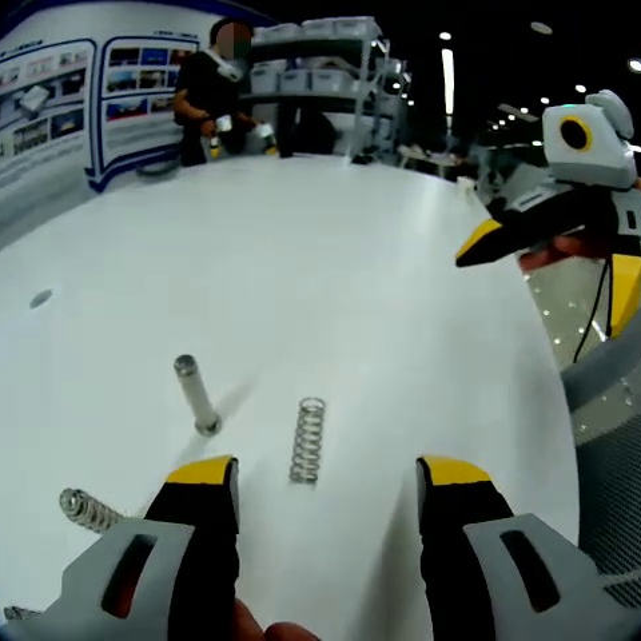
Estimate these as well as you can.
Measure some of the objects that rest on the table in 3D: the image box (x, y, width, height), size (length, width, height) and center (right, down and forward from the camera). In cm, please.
metal pin: [174, 355, 48, 80], [1.2, 1.0, 5.8], [-6.5, 4.3, 13.7] cm

